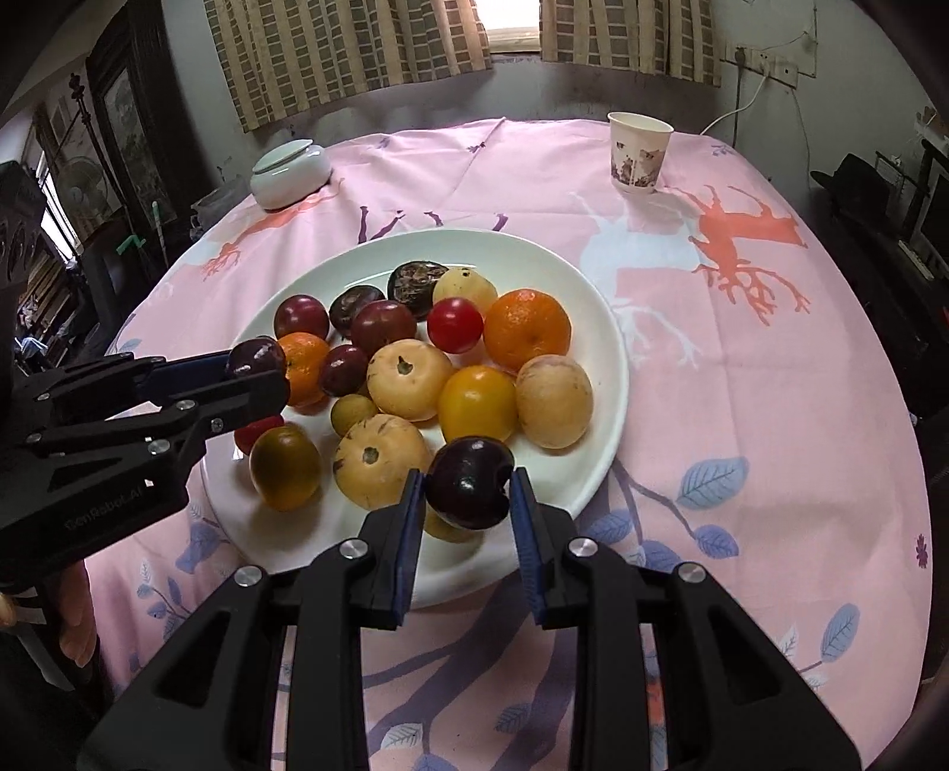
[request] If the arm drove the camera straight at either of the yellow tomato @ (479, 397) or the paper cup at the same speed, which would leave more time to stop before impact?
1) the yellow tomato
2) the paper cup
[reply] 2)
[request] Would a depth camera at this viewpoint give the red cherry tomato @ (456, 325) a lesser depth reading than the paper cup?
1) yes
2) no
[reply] 1)
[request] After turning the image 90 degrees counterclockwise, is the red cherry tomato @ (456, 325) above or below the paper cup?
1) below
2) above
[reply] 1)
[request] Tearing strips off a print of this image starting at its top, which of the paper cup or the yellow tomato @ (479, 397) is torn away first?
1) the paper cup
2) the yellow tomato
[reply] 1)
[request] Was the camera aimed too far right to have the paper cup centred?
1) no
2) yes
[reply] 1)
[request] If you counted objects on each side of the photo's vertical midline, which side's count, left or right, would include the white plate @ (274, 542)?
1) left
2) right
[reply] 1)
